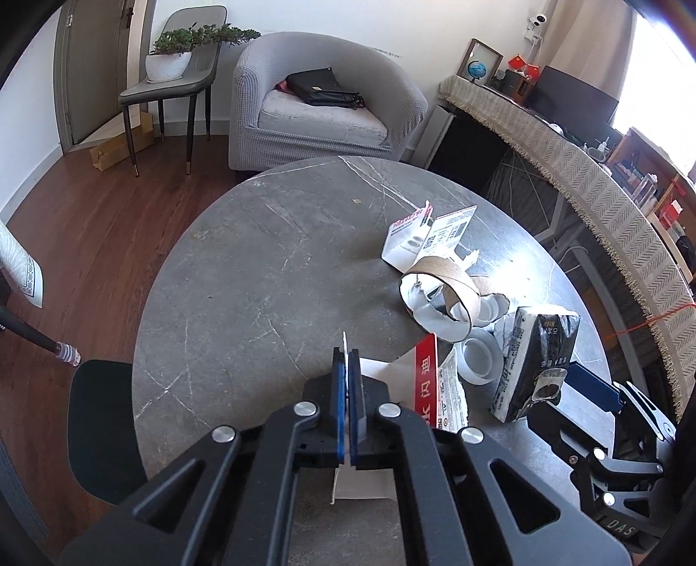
What's nearer the camera in this picture, pixel (x=390, y=244) or pixel (x=465, y=98)?
(A) pixel (x=390, y=244)
(B) pixel (x=465, y=98)
A
Between pixel (x=374, y=422) and pixel (x=172, y=236), which is at greater depth?
(A) pixel (x=172, y=236)
(B) pixel (x=374, y=422)
A
At what distance from the camera does pixel (x=469, y=217) appear?
(A) 0.106 meters
(B) 0.202 meters
B
What's the depth to pixel (x=480, y=282)?
(A) 0.106 meters
(B) 0.245 meters
(C) 0.373 meters
(D) 0.162 meters
D
For this image, determine the depth of pixel (x=274, y=305).
(A) 0.096 meters
(B) 0.039 meters
(C) 0.061 meters
(D) 0.152 meters
D
Based on this photo, what's the distance between pixel (x=465, y=98) and pixel (x=390, y=244)?
(A) 0.715 meters
(B) 1.434 meters
B
